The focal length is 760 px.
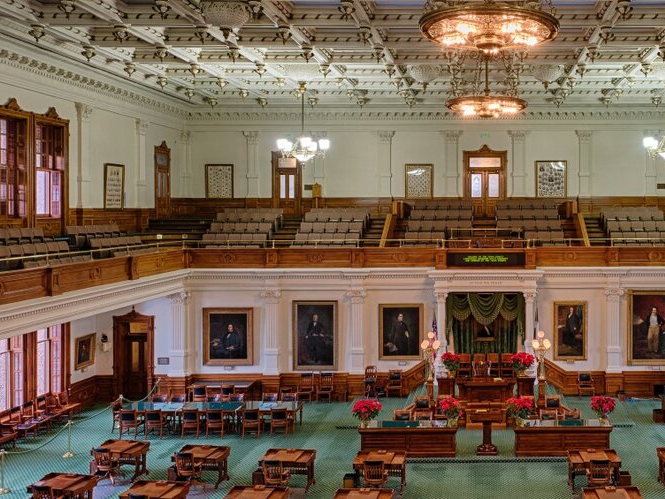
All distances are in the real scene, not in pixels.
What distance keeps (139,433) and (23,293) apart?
492 centimetres

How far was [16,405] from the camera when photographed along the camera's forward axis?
57.6 feet

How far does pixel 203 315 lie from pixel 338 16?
9236 millimetres

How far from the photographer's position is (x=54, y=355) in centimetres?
1892

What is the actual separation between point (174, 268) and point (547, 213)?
34.3ft

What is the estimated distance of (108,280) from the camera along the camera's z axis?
1598 centimetres

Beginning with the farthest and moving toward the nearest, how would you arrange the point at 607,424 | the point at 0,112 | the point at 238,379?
the point at 238,379, the point at 0,112, the point at 607,424

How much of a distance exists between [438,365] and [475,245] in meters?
3.21

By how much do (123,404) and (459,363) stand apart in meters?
8.11

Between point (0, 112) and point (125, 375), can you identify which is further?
point (125, 375)

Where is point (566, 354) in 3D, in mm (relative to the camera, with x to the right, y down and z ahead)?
(6016, 2726, 18792)

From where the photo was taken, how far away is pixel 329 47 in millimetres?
16052

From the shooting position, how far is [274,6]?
44.4 ft

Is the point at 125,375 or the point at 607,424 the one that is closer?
the point at 607,424

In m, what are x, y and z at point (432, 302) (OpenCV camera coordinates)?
(2.59, 1.37, 19.32)

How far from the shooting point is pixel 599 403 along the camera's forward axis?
14.3 metres

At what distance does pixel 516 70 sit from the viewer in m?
16.8

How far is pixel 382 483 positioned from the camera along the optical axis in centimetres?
1222

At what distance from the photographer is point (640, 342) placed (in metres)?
18.3

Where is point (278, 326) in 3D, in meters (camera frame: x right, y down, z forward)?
(-1.29, 1.97, 19.99)

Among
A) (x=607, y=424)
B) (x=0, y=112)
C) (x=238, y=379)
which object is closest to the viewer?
(x=607, y=424)

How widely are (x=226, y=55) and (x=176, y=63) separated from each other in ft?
4.69
